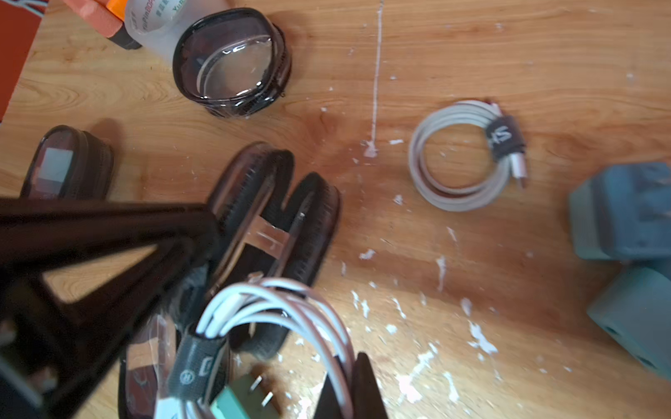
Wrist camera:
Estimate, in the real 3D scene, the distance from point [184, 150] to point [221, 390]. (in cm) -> 21.2cm
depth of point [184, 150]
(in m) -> 0.297m
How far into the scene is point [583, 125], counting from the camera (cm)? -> 17.3cm
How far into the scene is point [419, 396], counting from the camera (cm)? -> 17.6cm
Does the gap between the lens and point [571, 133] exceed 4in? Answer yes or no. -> yes
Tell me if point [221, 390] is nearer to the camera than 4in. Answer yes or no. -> no
